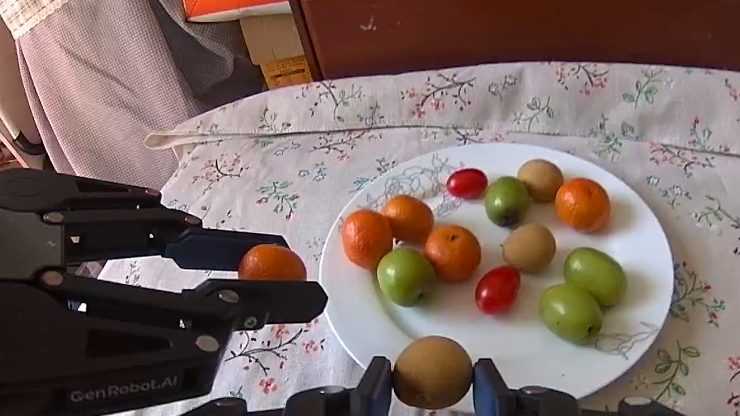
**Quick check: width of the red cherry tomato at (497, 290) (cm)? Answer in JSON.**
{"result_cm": 2.2}

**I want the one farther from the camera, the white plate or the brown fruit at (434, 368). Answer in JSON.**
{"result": "white plate"}

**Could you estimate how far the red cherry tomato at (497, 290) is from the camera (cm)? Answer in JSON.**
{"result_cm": 23.9}

